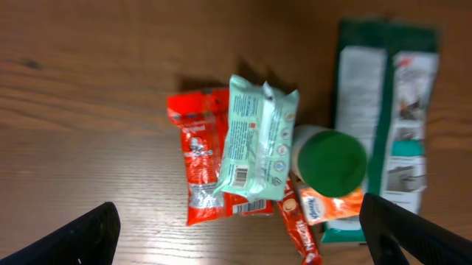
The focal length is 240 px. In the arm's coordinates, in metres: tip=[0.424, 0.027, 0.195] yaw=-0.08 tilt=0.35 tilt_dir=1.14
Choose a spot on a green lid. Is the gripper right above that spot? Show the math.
Green lid: at (332, 157)
Spot straight below the gripper: (215, 146)
Offset right in the picture: about 0.112 m
Offset up in the picture: about -0.004 m
Picture right, in the arm's axes = (cos(yaw), sin(yaw)) = (cos(-0.08), sin(-0.08)) = (0.997, -0.080)
Picture up, in the arm's axes = (-sin(yaw), cos(yaw)) = (0.080, 0.997)
Move = offset right * picture right + offset up * picture up = 0.112 * (0.997, -0.080) + (-0.004) * (0.080, 0.997) = (0.111, -0.013) m
New position = tip + move = (0.424, 0.027) + (0.111, -0.013) = (0.535, 0.014) m
Length of the move = sqrt(0.111^2 + (-0.013)^2) = 0.112 m
Lined up (within 0.02 m)? 0.112 >= 0.02, so no
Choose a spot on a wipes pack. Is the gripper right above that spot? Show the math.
Wipes pack: at (262, 107)
Spot straight below the gripper: (215, 146)
Offset right in the picture: about 0.051 m
Offset up in the picture: about 0.043 m
Picture right, in the arm's axes = (cos(yaw), sin(yaw)) = (cos(-0.08), sin(-0.08)) = (0.997, -0.080)
Picture up, in the arm's axes = (-sin(yaw), cos(yaw)) = (0.080, 0.997)
Move = offset right * picture right + offset up * picture up = 0.051 * (0.997, -0.080) + 0.043 * (0.080, 0.997) = (0.054, 0.039) m
New position = tip + move = (0.424, 0.027) + (0.054, 0.039) = (0.478, 0.066) m
Length of the move = sqrt(0.054^2 + 0.039^2) = 0.067 m
Lined up (within 0.02 m)? 0.067 >= 0.02, so no
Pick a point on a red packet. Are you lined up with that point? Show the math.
Red packet: at (299, 231)
Spot straight below the gripper: (215, 146)
Offset right in the picture: about 0.113 m
Offset up in the picture: about -0.124 m
Picture right, in the arm's axes = (cos(yaw), sin(yaw)) = (cos(-0.08), sin(-0.08)) = (0.997, -0.080)
Picture up, in the arm's axes = (-sin(yaw), cos(yaw)) = (0.080, 0.997)
Move = offset right * picture right + offset up * picture up = 0.113 * (0.997, -0.080) + (-0.124) * (0.080, 0.997) = (0.103, -0.133) m
New position = tip + move = (0.424, 0.027) + (0.103, -0.133) = (0.527, -0.106) m
Length of the move = sqrt(0.103^2 + (-0.133)^2) = 0.168 m
Lined up (within 0.02 m)? 0.168 >= 0.02, so no
